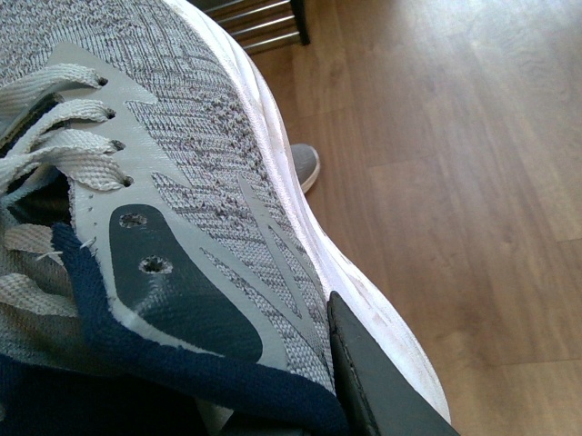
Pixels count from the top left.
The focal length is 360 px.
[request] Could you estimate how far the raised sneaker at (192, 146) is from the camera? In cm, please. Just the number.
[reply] 8.8
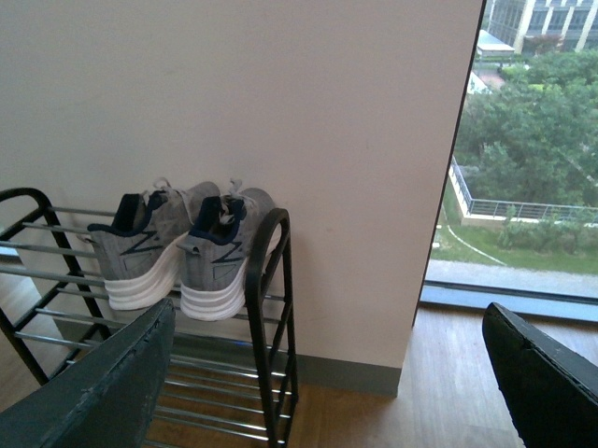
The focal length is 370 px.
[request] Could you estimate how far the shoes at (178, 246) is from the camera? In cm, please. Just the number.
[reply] 40.5
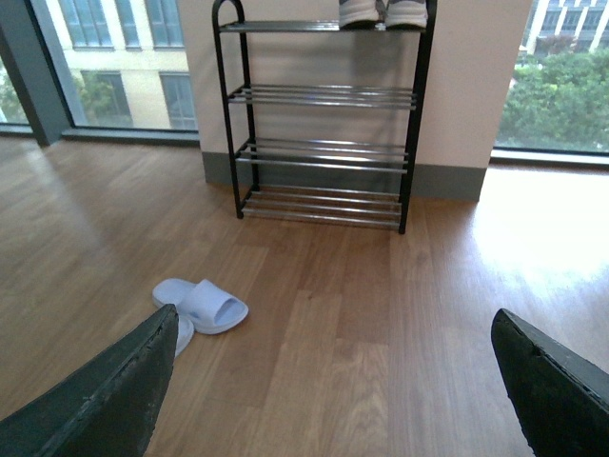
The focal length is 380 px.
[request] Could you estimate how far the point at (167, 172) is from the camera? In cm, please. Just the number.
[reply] 140.1
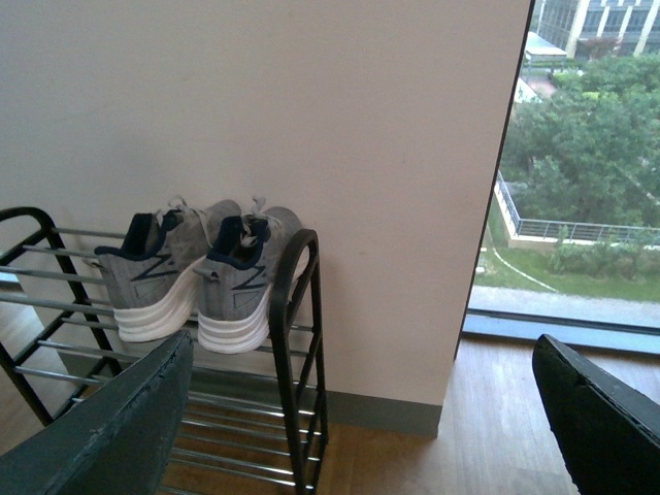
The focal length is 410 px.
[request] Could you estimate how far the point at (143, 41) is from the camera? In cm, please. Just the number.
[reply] 53.1
